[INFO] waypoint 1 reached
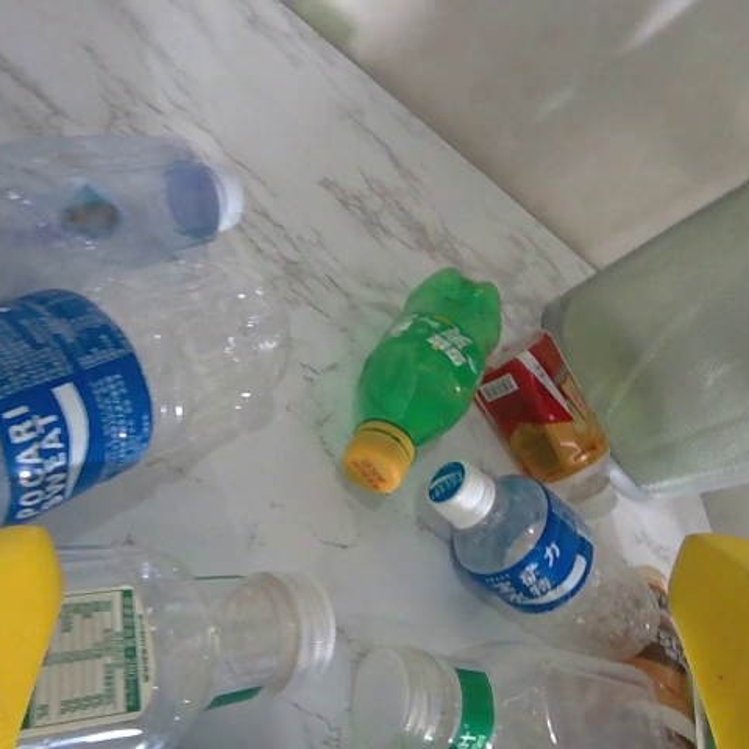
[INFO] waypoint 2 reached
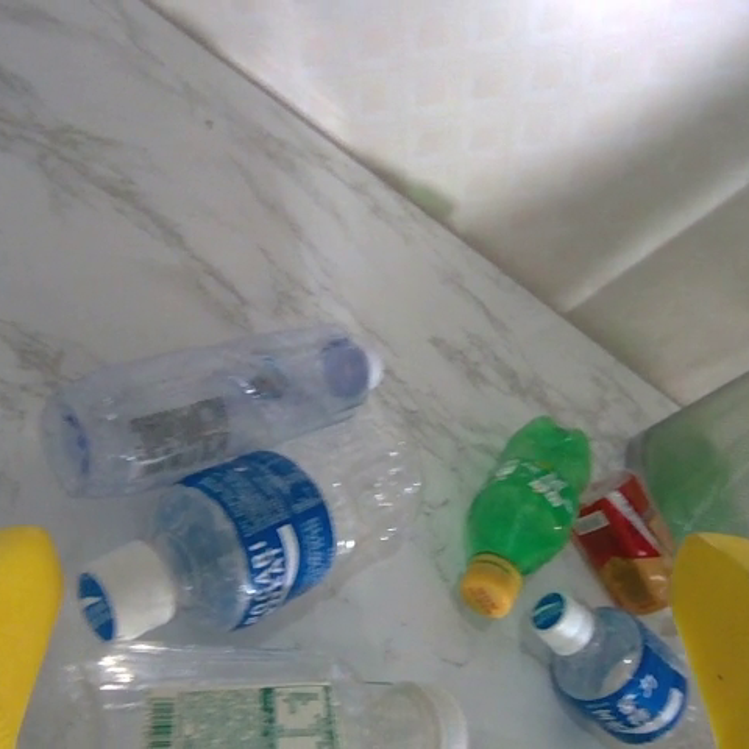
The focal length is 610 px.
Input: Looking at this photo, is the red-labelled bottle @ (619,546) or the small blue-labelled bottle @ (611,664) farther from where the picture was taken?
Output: The red-labelled bottle.
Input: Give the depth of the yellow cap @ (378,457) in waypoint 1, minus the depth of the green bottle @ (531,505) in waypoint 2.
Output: -8.3 cm.
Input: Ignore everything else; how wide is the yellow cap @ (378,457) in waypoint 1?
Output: ~2.8 cm.
